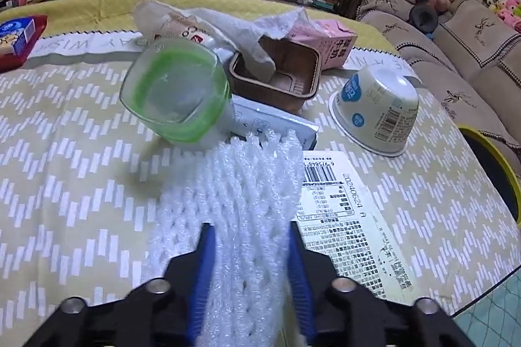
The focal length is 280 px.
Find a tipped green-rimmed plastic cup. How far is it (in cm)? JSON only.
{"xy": [177, 96], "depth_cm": 14.7}
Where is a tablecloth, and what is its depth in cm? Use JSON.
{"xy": [41, 183], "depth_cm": 15.8}
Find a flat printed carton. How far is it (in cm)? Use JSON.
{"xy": [345, 211], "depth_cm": 15.8}
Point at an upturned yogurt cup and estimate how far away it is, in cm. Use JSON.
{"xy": [375, 110], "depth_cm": 23.1}
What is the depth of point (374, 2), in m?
1.752
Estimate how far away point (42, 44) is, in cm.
25.8
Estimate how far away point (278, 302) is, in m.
0.109
